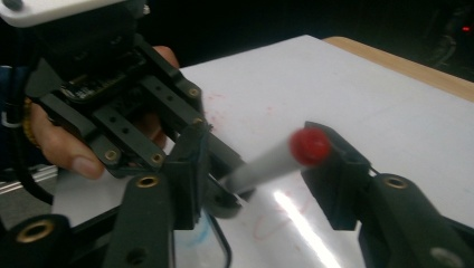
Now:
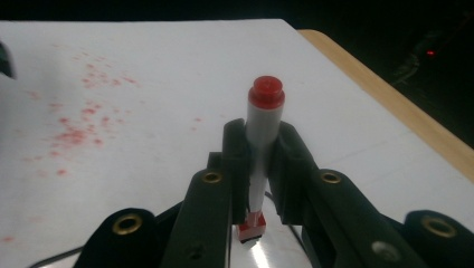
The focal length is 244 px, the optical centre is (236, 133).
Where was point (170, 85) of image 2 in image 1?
[244, 93]
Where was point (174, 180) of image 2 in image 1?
[267, 141]
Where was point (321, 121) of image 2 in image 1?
[355, 94]
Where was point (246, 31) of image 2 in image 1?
[282, 49]
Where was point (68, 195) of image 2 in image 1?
hidden
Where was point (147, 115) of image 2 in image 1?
[236, 111]
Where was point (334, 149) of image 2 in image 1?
[370, 108]
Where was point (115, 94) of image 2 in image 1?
[213, 104]
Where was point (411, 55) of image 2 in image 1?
[444, 36]
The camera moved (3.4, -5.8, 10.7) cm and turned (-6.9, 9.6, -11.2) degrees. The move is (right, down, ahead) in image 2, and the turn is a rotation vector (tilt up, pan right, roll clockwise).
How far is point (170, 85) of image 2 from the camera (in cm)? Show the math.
In image 1: (244, 93)
Lens distortion: small
With the camera's turn undone = (244, 93) rotated by (6.9, -9.6, 11.2) degrees = (214, 60)
Disparity in x = 214 - 170 = 44 px
Pixels from centre = 214 - 236 = -22 px
Depth = (focal length * move right - pixels from centre * move ahead) / disparity = (244 * 3.4 - (-22) * 10.7) / 44 = (829.6 - (-235.4)) / 44 = 1065 / 44 = 24.2 cm
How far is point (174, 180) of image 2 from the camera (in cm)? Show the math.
In image 1: (267, 141)
Lens distortion: small
With the camera's turn undone = (267, 141) rotated by (6.9, -9.6, 11.2) degrees = (227, 114)
Disparity in y = 114 - 180 = -66 px
Pixels from centre = 114 - 133 = -19 px
Depth = (focal length * move down - pixels from centre * move ahead) / disparity = (244 * (-5.8) - (-19) * 10.7) / (-66) = (-1415.2 - (-203.3)) / (-66) = -1211.9 / (-66) = 18.4 cm
